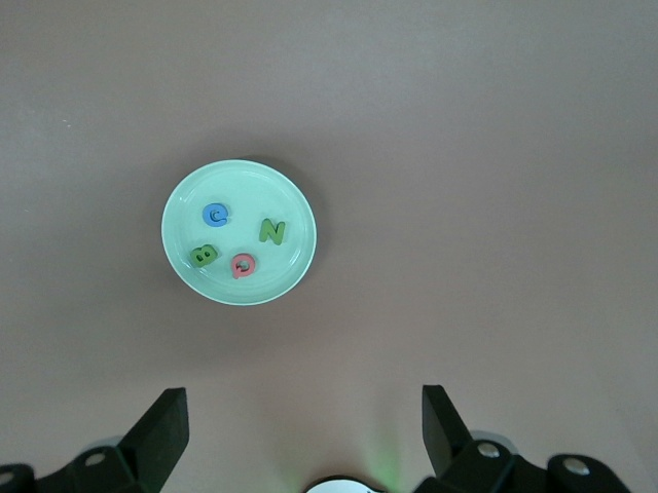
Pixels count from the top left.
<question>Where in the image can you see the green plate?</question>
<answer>(297, 199)</answer>
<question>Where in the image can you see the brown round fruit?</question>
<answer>can't see any brown round fruit</answer>
